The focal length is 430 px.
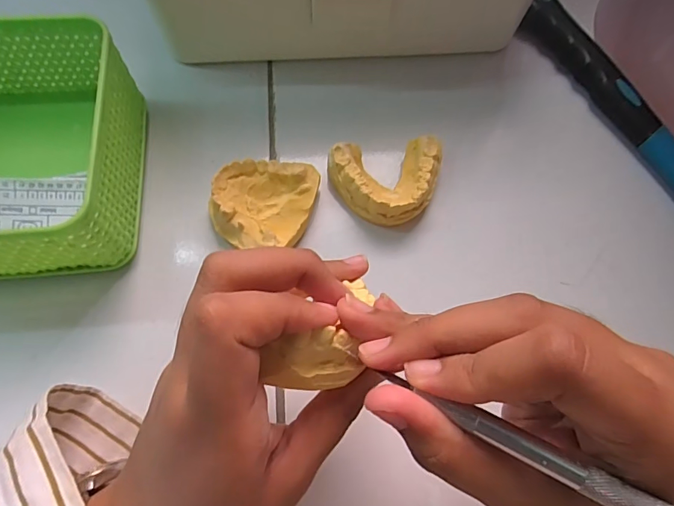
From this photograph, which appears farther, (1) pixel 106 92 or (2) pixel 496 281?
(2) pixel 496 281

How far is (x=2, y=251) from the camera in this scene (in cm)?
21.2

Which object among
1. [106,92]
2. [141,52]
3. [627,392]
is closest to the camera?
[627,392]

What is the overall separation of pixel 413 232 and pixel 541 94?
0.142 m

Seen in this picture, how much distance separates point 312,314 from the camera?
0.133m

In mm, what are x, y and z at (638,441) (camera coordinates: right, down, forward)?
(73, 45, 104)

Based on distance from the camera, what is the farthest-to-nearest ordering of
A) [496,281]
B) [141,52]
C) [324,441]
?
[141,52] > [496,281] > [324,441]

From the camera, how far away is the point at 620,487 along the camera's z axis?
0.113 meters

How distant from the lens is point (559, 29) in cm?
31.0

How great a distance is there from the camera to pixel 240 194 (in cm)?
26.3

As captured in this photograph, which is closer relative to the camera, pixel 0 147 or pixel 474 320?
pixel 474 320

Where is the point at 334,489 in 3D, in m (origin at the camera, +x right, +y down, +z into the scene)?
(-0.001, 0.122, 0.224)

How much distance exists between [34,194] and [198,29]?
145 mm

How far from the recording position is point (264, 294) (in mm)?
128

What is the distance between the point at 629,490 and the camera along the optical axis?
112mm

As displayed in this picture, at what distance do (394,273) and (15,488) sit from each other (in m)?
0.200

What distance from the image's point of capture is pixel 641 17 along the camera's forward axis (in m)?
0.297

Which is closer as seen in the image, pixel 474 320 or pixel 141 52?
pixel 474 320

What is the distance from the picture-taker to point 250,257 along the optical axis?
0.133 m

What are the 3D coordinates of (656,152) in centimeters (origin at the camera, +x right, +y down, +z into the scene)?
(20.7, -6.5, 28.1)

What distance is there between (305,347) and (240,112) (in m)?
0.211

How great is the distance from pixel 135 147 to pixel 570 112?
11.37 inches
